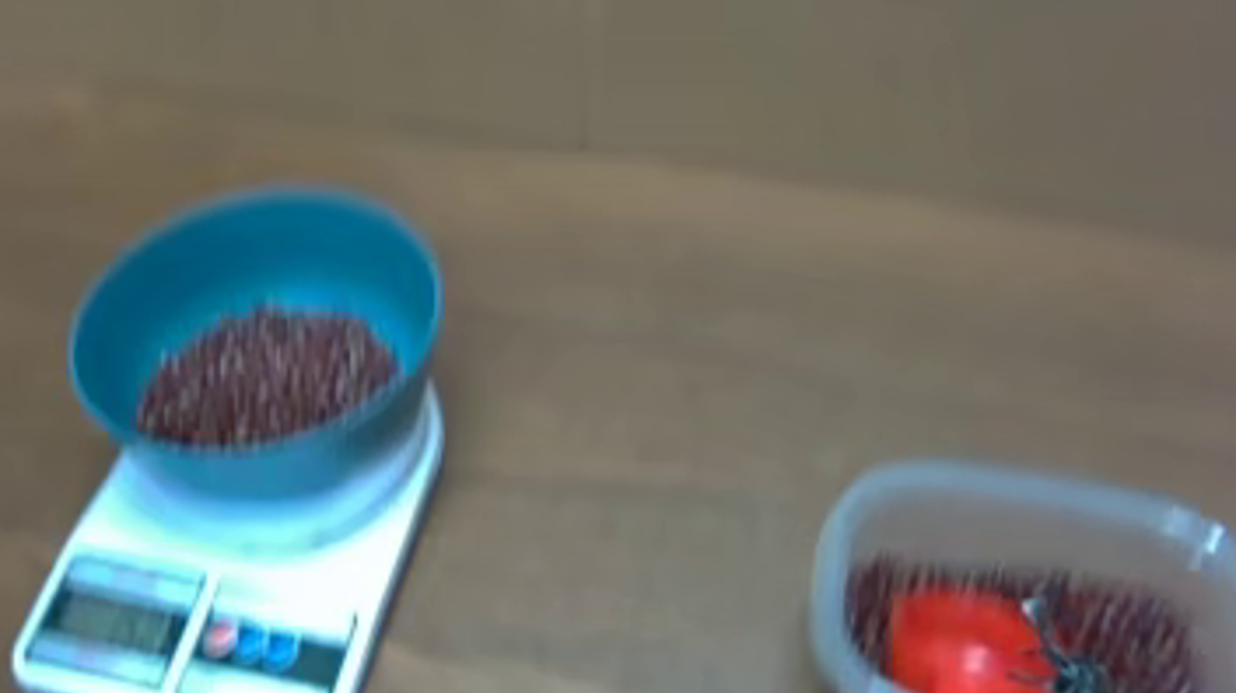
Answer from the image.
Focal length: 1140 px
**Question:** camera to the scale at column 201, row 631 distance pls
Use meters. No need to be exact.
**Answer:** roughly 0.49 m

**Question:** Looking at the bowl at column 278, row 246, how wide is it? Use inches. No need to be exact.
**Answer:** roughly 6 in

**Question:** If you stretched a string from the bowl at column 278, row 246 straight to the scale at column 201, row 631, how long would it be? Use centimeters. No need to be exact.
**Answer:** roughly 19 cm

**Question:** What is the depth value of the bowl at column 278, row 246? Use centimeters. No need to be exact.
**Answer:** roughly 58 cm

